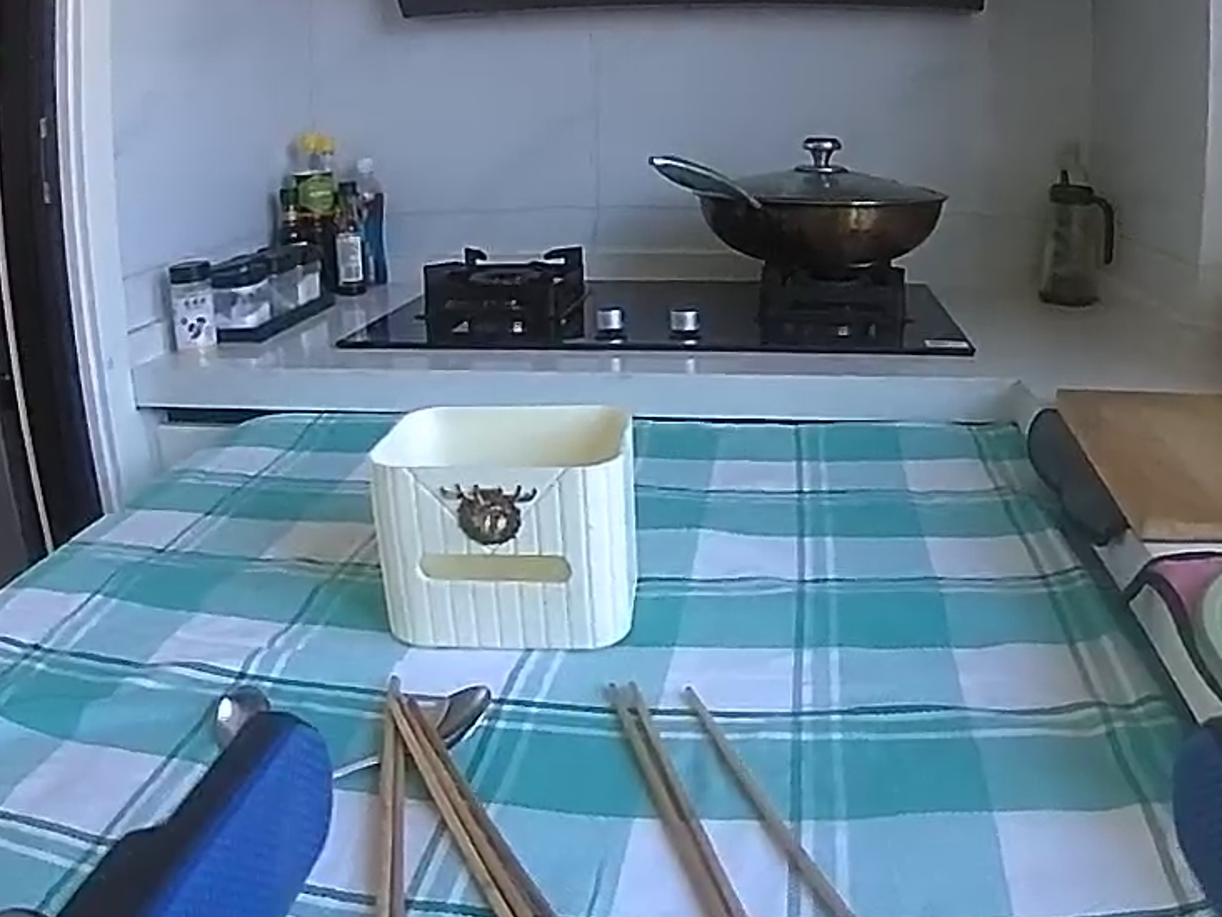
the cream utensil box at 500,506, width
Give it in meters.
0.165
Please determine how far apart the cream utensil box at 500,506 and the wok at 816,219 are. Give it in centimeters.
69.5
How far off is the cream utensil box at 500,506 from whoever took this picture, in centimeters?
60.9
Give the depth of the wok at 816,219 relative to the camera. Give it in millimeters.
1199
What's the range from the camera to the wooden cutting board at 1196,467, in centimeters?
73.0
